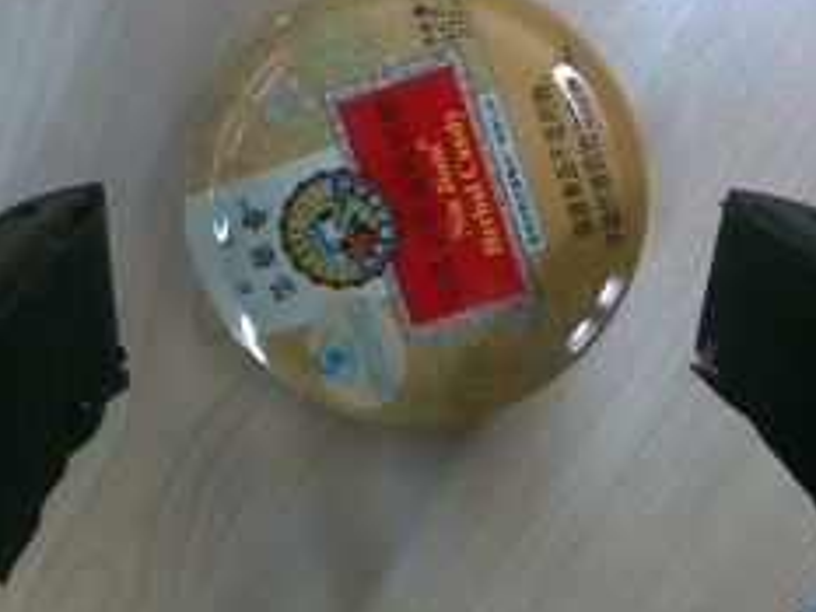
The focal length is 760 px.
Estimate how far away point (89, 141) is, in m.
0.141
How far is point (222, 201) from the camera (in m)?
0.118
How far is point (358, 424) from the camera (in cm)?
14.7
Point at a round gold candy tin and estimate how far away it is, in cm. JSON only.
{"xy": [418, 187], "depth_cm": 11.5}
